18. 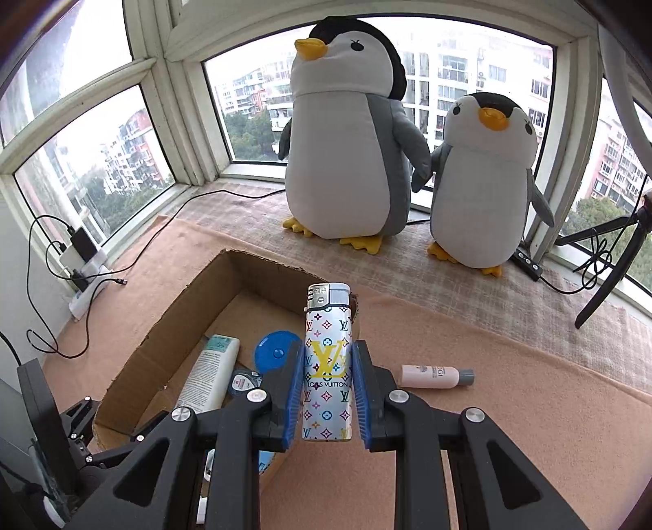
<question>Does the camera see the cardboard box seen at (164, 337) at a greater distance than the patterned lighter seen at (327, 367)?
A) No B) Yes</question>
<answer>B) Yes</answer>
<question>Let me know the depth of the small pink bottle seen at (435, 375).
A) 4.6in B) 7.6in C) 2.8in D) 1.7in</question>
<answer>B) 7.6in</answer>
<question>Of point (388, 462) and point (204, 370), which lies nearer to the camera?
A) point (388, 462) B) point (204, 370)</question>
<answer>A) point (388, 462)</answer>
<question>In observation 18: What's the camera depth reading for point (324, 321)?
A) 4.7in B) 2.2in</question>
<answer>A) 4.7in</answer>
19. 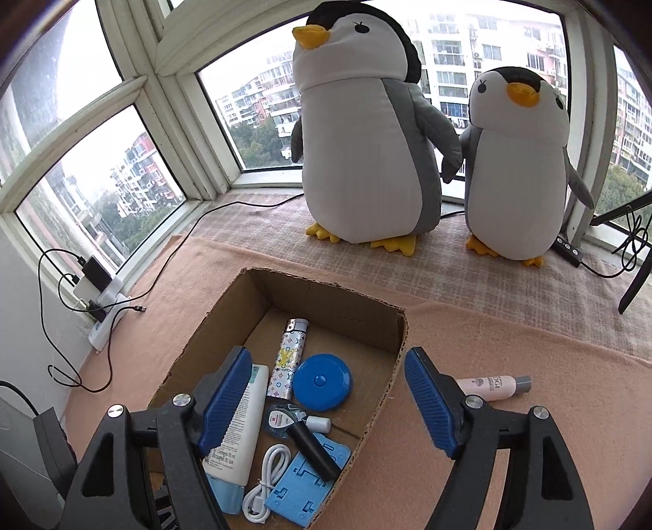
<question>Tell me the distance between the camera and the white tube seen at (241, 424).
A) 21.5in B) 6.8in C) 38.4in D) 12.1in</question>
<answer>B) 6.8in</answer>
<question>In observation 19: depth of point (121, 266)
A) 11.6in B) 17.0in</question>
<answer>B) 17.0in</answer>
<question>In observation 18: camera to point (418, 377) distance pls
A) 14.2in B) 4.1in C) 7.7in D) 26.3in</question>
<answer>C) 7.7in</answer>
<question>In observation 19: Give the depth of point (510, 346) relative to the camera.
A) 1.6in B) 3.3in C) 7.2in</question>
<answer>C) 7.2in</answer>
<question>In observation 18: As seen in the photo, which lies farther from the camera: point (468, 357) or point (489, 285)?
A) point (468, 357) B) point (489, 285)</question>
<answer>B) point (489, 285)</answer>
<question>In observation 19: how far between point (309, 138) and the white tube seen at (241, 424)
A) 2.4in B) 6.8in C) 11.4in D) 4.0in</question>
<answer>C) 11.4in</answer>
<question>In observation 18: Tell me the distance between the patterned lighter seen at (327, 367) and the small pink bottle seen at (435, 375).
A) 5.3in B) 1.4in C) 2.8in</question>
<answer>A) 5.3in</answer>
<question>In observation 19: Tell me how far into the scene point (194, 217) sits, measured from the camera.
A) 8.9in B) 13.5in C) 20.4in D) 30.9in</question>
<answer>C) 20.4in</answer>
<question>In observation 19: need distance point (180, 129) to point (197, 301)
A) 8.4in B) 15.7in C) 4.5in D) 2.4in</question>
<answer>B) 15.7in</answer>
